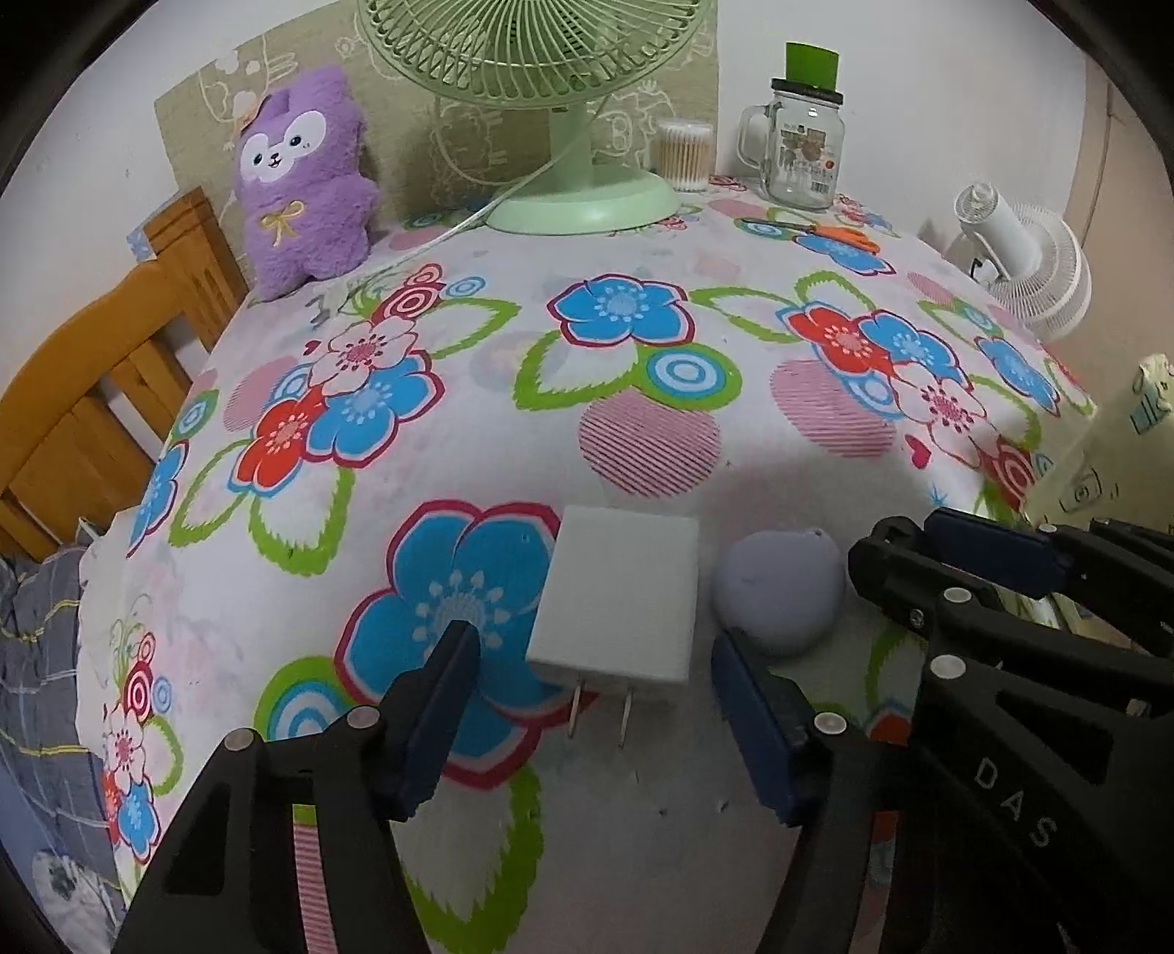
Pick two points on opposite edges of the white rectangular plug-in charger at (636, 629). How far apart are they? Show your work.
Physical span ≈ 3.8 cm
Opposite edges: (535, 617), (693, 637)
Span in pixels = √((693 − 535)² + (637 − 617)²) = 159 px
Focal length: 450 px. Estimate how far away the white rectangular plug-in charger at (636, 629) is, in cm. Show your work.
Distance from the camera = focal length × physical span / span in pixels = 450 × 3.8 / 159 = 10.8 cm
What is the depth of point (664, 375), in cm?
18.8
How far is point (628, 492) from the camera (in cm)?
15.4
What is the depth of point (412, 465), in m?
0.168
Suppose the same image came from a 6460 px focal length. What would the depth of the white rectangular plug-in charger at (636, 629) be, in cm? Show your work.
Distance from the camera = focal length × physical span / span in pixels = 6460 × 3.8 / 159 = 154.4 cm
